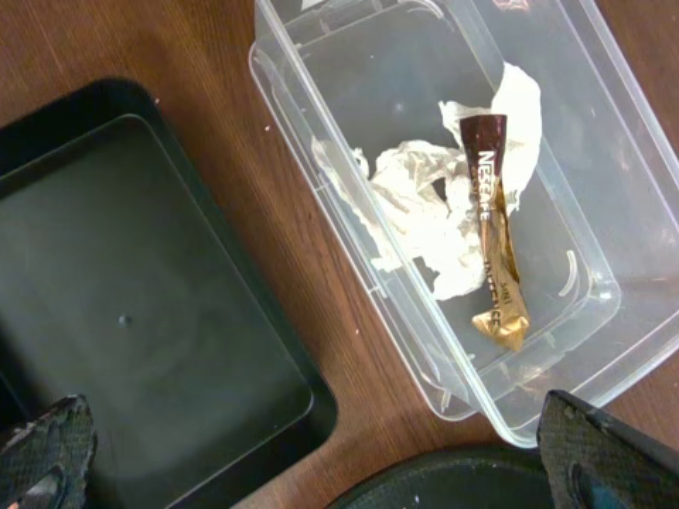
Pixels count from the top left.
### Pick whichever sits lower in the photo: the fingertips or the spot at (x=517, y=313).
the fingertips

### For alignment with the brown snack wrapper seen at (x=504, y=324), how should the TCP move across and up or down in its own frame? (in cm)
right: 13.6 cm, down: 12.2 cm

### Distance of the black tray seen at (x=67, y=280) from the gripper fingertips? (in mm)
275 mm

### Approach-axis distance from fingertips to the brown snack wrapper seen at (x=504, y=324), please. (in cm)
21.2 cm

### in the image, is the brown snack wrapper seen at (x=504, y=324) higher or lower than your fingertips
higher

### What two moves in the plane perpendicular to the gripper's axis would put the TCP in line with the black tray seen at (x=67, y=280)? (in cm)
left: 17.2 cm, down: 7.9 cm

